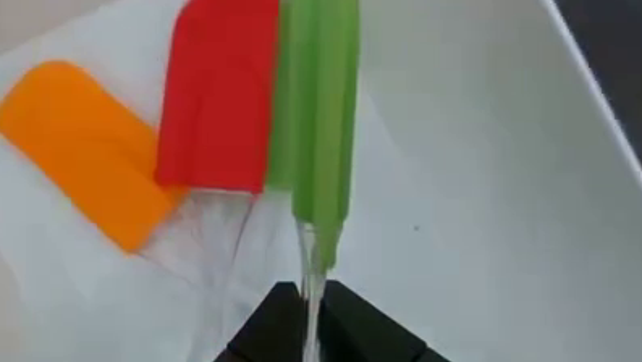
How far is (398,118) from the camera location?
180 millimetres

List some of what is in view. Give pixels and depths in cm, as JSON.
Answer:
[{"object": "white tub", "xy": [641, 236], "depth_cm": 19.0}]

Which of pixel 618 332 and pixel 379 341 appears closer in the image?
pixel 379 341

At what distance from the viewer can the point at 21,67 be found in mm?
156

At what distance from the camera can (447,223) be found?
0.179 metres

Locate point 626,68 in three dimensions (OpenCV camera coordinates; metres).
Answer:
(0.104, -0.038, 0.196)

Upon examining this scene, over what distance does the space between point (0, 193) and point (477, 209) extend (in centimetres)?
15.4

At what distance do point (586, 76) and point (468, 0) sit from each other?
0.160ft

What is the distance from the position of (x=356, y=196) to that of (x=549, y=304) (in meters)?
0.074

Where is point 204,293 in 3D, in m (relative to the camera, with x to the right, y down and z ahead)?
(-0.037, 0.035, 0.160)

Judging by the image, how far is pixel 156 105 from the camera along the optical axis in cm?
16.4

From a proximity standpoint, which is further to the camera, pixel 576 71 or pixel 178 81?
pixel 576 71

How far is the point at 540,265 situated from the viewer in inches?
7.18

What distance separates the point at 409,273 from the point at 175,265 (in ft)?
0.249

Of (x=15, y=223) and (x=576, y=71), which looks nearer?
(x=15, y=223)

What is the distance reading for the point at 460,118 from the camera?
0.184 m

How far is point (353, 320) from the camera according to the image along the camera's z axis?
0.085m

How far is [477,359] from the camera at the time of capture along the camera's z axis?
0.175m
